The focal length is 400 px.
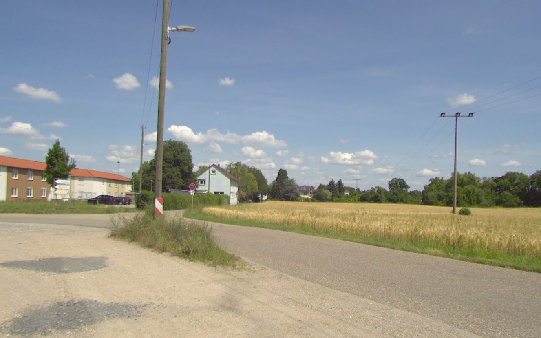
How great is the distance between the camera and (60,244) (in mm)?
10738

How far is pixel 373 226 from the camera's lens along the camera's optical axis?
1497 cm

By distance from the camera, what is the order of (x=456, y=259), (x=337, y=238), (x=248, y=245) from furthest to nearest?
(x=337, y=238)
(x=248, y=245)
(x=456, y=259)

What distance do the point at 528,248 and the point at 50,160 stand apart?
37956 mm

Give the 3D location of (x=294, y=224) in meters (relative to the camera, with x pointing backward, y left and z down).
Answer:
(-19.59, -1.12, 2.58)

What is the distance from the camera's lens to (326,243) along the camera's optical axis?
1155 cm

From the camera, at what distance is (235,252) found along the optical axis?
9.65 metres

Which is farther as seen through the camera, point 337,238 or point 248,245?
point 337,238

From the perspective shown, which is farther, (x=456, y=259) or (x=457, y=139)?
(x=457, y=139)

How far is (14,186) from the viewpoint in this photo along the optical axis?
6221cm

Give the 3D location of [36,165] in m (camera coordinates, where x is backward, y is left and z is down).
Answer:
(-69.99, 41.93, -0.62)

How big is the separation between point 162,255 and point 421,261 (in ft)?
18.9

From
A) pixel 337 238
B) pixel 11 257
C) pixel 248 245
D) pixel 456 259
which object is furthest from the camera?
pixel 337 238

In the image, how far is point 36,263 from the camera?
776 centimetres

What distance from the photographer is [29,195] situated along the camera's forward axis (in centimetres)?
6634

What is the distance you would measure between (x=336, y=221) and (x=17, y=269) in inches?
483

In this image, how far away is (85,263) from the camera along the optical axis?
7952 mm

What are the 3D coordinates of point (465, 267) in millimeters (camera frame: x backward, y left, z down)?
(-8274, -3889, 1909)

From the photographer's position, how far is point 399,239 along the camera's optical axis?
12.9 m

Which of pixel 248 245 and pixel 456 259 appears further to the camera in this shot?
pixel 248 245

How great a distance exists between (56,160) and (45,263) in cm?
3301

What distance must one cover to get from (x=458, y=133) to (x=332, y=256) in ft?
161

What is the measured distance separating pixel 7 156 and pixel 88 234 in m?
64.5
